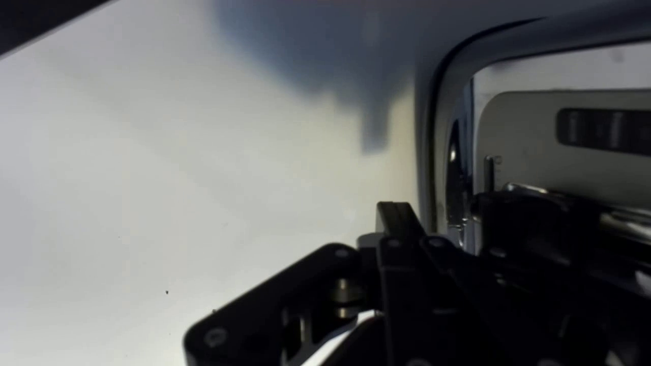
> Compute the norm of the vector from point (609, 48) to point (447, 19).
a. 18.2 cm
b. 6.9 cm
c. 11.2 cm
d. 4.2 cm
c. 11.2 cm
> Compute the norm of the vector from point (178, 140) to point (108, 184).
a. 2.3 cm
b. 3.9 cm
b. 3.9 cm
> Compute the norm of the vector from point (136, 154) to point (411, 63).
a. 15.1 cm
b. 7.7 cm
a. 15.1 cm
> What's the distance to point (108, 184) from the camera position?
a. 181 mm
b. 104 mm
a. 181 mm
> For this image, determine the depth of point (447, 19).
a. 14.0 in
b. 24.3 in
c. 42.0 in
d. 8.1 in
d. 8.1 in
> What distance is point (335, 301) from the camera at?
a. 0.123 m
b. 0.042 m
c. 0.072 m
a. 0.123 m
